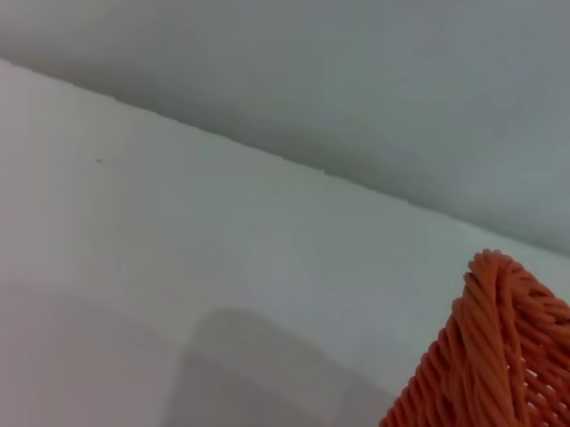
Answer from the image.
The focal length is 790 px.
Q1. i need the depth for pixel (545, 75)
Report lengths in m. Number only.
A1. 0.468

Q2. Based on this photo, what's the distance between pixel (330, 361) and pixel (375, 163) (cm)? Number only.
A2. 16.9

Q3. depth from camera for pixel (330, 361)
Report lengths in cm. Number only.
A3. 39.5

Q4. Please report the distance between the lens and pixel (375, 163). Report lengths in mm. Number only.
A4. 521

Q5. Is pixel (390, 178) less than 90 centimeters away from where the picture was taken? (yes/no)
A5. yes

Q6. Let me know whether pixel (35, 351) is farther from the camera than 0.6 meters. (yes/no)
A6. no

